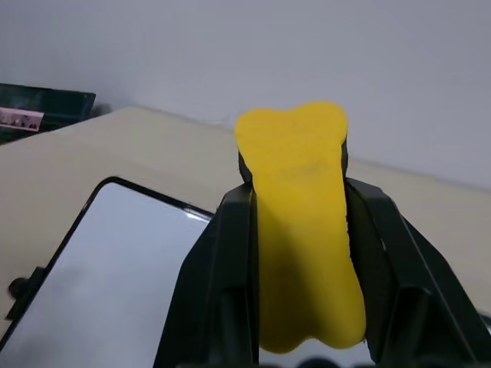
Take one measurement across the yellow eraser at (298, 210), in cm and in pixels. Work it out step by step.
True size ≈ 6.4 cm
Endpoints: (289, 111), (310, 337)
Size in the image = √((310 − 289)² + (337 − 111)²) = 227 px
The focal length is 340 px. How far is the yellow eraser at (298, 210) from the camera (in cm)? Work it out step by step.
Distance = focal length × true size ÷ size in the image = 340 × 6.4 ÷ 227 = 9.6 cm
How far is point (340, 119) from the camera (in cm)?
10.2
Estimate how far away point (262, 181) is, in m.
0.090
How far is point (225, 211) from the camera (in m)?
0.076
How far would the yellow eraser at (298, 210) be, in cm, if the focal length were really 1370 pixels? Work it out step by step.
Distance = focal length × true size ÷ size in the image = 1370 × 6.4 ÷ 227 = 38.6 cm
